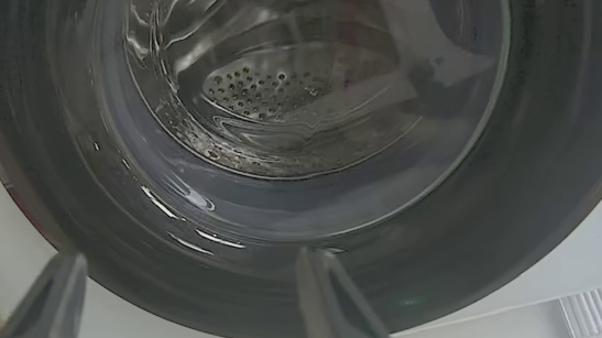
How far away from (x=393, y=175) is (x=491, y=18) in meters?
0.144

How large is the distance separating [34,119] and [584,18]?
1.275ft

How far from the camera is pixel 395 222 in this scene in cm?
48.2

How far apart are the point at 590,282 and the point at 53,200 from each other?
19.34 inches

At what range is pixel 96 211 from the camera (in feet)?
1.462

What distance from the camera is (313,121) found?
0.497 m

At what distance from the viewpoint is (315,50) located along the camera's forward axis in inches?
18.41

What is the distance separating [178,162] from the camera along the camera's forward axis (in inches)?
19.65

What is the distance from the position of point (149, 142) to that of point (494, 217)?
0.296 m

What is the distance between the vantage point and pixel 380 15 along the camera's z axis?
44.6 centimetres

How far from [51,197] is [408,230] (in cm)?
30.6

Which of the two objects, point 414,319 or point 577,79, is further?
point 414,319

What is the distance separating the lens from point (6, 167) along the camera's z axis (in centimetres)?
42.2

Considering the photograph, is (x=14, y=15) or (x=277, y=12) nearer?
(x=14, y=15)

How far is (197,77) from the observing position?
479 mm

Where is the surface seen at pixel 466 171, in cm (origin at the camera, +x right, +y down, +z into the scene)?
(12.7, 0.3, 45.7)

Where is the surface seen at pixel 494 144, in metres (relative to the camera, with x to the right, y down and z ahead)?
(0.143, -0.017, 0.443)

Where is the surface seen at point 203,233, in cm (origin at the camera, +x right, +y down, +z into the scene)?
(-9.0, 5.9, 48.8)

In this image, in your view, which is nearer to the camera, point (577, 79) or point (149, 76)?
point (577, 79)

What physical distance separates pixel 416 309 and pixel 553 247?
0.118 m

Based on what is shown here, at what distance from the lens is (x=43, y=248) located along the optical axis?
51.3 cm
